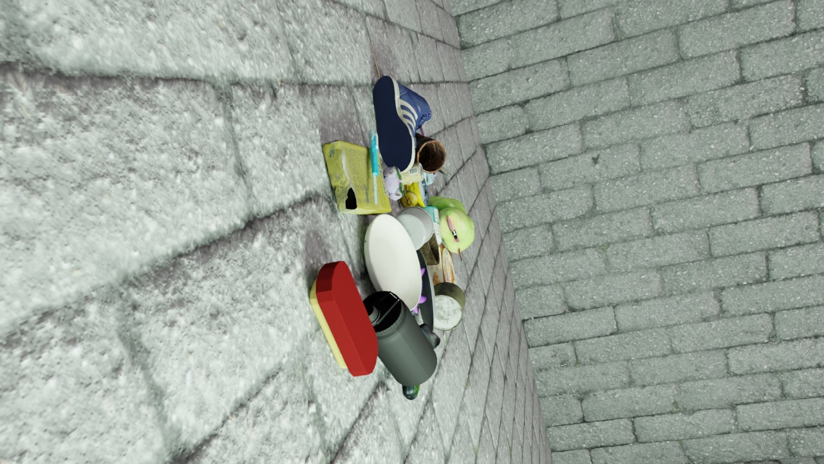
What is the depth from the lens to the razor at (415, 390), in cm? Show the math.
Edges: (429, 327), (409, 399)
Actual span across the view: about 14.4 cm
Apparent span = sqrt((429 - 409)^2 + (399 - 327)^2) = 75 px
Focal length: about 590 px
Distance from the camera = focal length * actual span / apparent span = 590 * 14.4 / 75 = 113.3 cm
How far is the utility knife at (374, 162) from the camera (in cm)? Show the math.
Edges: (372, 130), (377, 204)
Actual span across the view: about 12.6 cm
Apparent span = sqrt((377 - 372)^2 + (204 - 130)^2) = 74 px
Distance from the camera = focal length * actual span / apparent span = 590 * 12.6 / 74 = 100.5 cm
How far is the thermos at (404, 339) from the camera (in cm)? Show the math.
Edges: (368, 295), (426, 381)
Actual span across the view: about 17.0 cm
Apparent span = sqrt((426 - 368)^2 + (381 - 295)^2) = 104 px
Distance from the camera = focal length * actual span / apparent span = 590 * 17.0 / 104 = 96.4 cm
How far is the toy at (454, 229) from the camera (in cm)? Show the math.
Edges: (436, 196), (459, 255)
Actual span across the view: about 16.3 cm
Apparent span = sqrt((459 - 436)^2 + (255 - 196)^2) = 63 px
Distance from the camera = focal length * actual span / apparent span = 590 * 16.3 / 63 = 152.7 cm
